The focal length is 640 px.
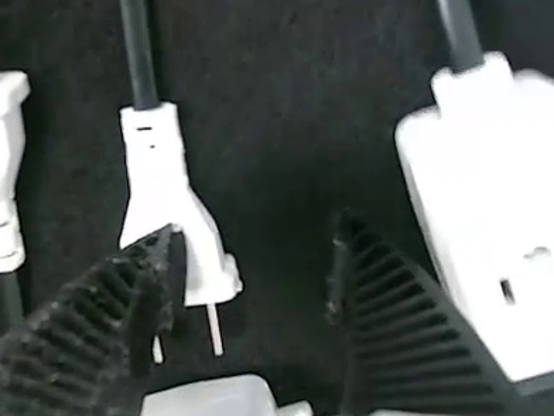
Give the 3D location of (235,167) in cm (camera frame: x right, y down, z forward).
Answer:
(-0.8, -0.7, 11.8)

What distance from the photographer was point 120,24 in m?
0.105

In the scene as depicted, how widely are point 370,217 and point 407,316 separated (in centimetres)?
2.6

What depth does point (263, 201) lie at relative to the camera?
0.400ft

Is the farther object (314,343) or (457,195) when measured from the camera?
(314,343)

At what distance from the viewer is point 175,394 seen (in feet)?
0.466

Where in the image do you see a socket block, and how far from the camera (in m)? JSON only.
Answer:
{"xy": [527, 221], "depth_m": 0.106}

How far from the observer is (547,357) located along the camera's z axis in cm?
11.5

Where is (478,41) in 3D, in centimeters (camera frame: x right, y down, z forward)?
(3.3, -2.7, 10.6)

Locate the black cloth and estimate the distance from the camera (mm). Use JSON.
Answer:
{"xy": [266, 37], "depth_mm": 107}

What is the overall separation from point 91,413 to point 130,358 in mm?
14

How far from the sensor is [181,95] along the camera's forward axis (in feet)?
0.366

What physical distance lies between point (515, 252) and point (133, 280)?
0.063 m

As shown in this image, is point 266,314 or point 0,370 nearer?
point 0,370

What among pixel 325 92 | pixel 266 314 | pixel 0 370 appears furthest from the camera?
pixel 266 314

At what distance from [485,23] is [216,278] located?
6.7 centimetres

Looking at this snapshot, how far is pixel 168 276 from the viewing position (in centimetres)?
11.9

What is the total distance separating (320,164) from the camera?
0.119 m

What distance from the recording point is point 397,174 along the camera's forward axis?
120 millimetres
